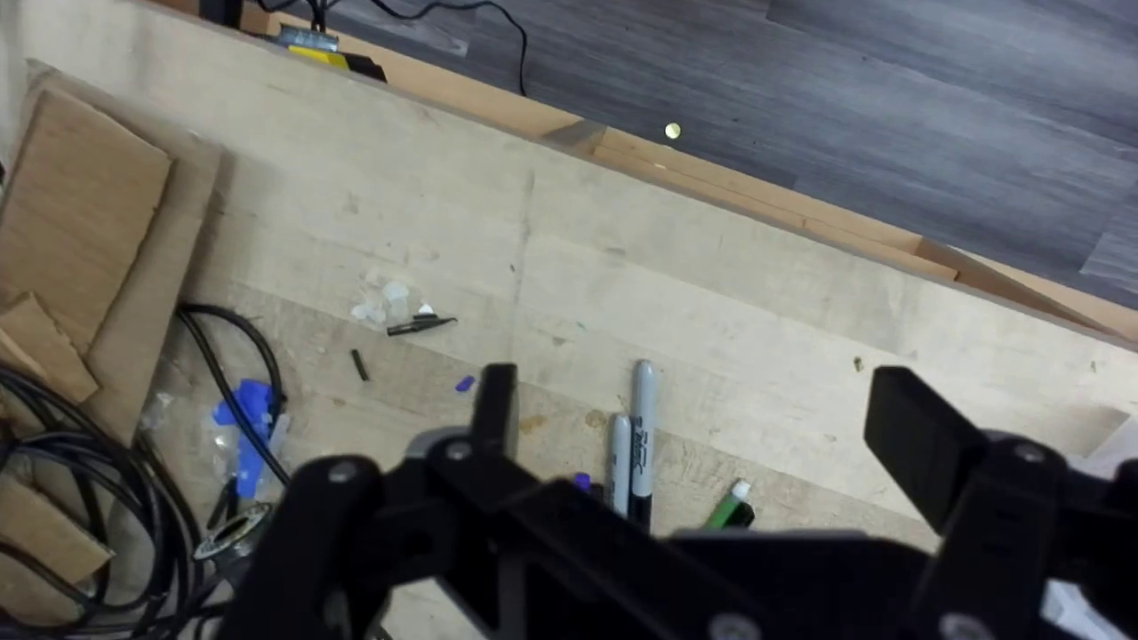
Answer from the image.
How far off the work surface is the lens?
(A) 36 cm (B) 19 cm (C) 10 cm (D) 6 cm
(A)
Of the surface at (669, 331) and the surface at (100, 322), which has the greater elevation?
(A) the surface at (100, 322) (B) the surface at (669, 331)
(A)
